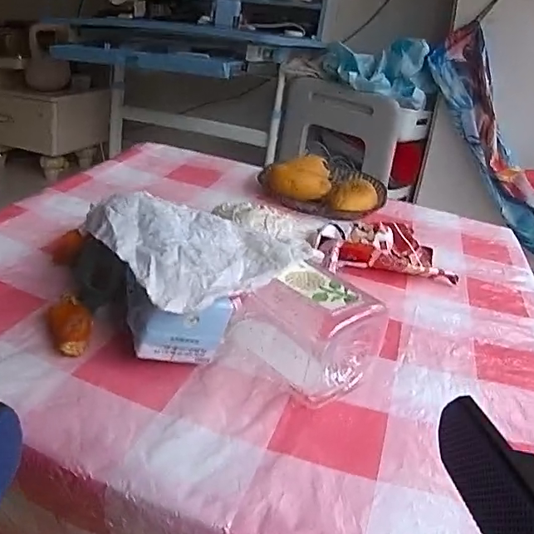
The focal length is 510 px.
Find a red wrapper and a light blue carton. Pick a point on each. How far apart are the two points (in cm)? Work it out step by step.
Red wrapper: at (383, 251), depth ≈ 39.9 cm
Light blue carton: at (183, 334), depth ≈ 26.7 cm
Difference across the image ≈ 15.5 cm
Depth difference = 39.9 − 26.7 = 13.2 cm
Straight-line distance = √(difference across the image² + depth difference²) = √(15.5² + 13.2²) = 20.4 cm
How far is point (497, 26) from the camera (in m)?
1.081
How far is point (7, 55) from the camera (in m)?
1.637
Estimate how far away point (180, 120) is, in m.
1.626
